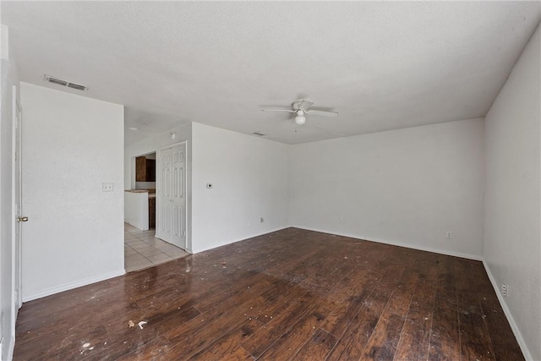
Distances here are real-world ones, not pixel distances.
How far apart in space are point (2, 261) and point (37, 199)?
1.32 meters

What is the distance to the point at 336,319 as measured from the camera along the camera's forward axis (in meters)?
2.01

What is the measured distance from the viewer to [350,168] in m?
4.88

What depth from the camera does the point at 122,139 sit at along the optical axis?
9.66 feet

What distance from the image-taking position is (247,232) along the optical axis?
480cm

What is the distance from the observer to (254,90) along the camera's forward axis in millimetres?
2441

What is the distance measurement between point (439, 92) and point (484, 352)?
253cm

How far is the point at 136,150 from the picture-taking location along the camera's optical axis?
5.65 metres

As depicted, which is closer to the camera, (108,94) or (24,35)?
(24,35)

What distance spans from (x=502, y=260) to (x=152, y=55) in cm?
404

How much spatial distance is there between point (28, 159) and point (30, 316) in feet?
5.26

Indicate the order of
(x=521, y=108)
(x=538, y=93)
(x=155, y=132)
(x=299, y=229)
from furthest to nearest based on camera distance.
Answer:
1. (x=299, y=229)
2. (x=155, y=132)
3. (x=521, y=108)
4. (x=538, y=93)

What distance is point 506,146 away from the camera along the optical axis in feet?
7.27

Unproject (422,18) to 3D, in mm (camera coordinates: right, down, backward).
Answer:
(968, -1035, -1342)

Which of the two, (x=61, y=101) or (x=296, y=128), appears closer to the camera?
(x=61, y=101)

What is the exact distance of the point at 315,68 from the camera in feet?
6.36

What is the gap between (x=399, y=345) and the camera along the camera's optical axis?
66.4 inches

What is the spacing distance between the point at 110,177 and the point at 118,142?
486 millimetres

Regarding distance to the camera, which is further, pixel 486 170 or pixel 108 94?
pixel 486 170

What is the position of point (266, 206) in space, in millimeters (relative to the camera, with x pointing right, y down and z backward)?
(-97, 667, -5352)

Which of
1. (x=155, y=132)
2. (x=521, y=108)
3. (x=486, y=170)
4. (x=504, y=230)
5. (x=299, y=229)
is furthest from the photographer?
(x=299, y=229)

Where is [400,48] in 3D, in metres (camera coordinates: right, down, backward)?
(1.02, -1.03, -1.65)

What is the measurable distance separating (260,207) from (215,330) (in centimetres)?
339
